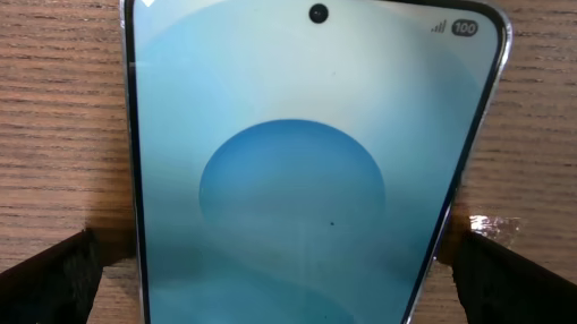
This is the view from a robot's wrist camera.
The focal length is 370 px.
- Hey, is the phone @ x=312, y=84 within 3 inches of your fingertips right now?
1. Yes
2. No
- 1
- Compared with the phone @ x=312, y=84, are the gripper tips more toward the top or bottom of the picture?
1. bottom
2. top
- 1
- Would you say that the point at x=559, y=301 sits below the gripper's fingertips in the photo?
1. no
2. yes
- 2
